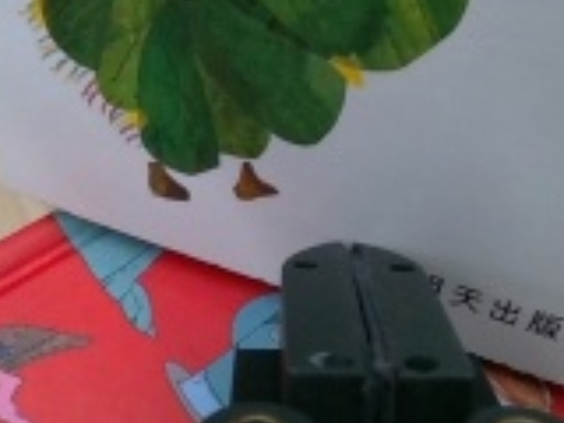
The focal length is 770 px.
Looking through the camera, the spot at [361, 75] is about 3.8 in away.
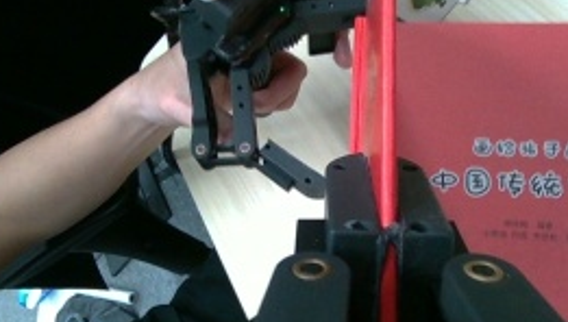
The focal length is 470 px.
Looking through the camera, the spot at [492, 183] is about 8.5 in away.
